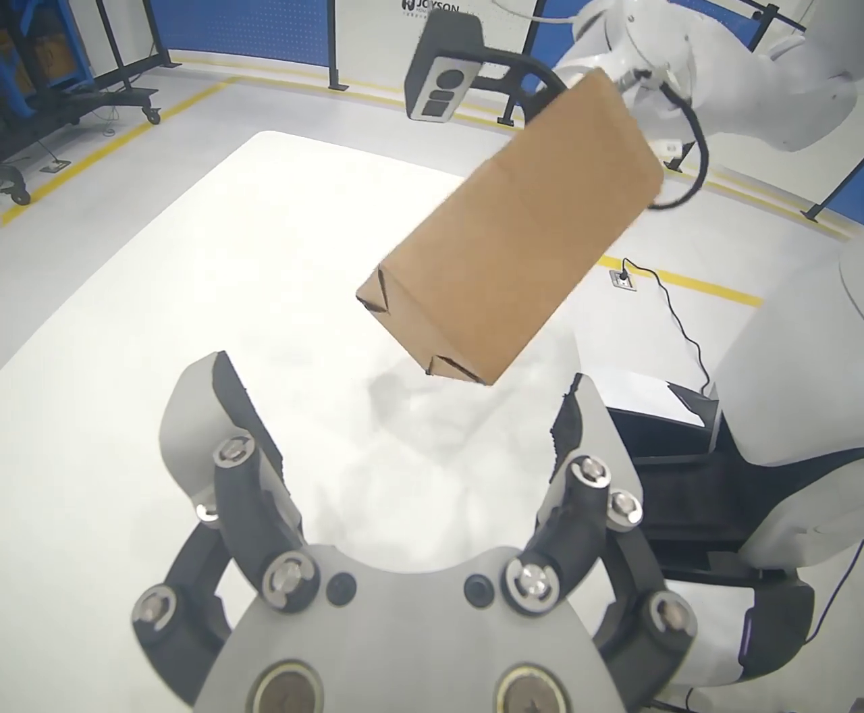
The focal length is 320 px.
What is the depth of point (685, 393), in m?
0.73
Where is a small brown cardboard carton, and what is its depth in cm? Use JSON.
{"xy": [466, 290], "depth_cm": 15.4}
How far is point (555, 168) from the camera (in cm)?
16.0
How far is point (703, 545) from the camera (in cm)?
55.6
